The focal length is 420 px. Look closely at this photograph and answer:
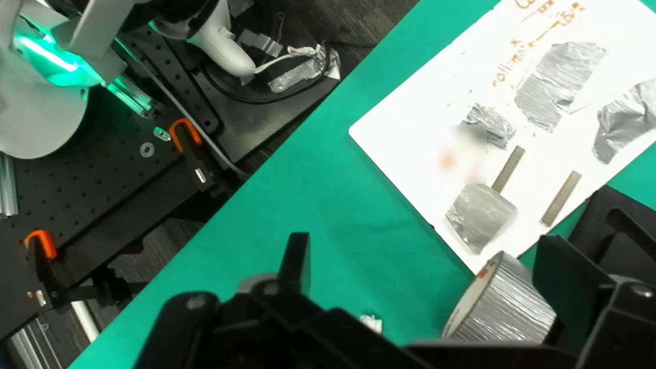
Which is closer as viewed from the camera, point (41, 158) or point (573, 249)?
point (573, 249)

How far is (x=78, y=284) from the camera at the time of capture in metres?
0.54

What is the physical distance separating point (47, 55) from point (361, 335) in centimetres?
49.8

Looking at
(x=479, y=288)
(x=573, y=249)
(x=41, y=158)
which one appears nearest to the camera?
(x=573, y=249)

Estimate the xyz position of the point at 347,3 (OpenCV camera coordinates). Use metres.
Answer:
(0.066, -0.600, 1.403)

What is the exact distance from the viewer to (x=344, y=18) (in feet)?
4.56

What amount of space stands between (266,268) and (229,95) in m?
0.23

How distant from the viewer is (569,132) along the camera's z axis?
1.289ft

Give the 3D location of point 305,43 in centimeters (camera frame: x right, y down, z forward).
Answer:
(-2.7, -17.1, 51.7)

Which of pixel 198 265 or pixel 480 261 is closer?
pixel 480 261

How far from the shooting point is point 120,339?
0.44m

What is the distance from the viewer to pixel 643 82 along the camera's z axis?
0.39m

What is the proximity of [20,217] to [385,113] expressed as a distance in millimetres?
482

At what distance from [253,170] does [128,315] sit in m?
0.21

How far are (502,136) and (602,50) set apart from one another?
0.13 meters

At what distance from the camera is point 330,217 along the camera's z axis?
0.43 metres

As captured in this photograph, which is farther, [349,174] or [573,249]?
[349,174]

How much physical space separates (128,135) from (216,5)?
0.20 m

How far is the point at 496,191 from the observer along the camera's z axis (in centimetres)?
38.6

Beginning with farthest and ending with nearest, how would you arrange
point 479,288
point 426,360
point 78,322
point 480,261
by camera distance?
point 78,322, point 480,261, point 479,288, point 426,360

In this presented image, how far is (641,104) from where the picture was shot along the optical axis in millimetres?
384

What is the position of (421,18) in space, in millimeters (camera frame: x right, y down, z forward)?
(101, -178, 451)

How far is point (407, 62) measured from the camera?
44.3 centimetres
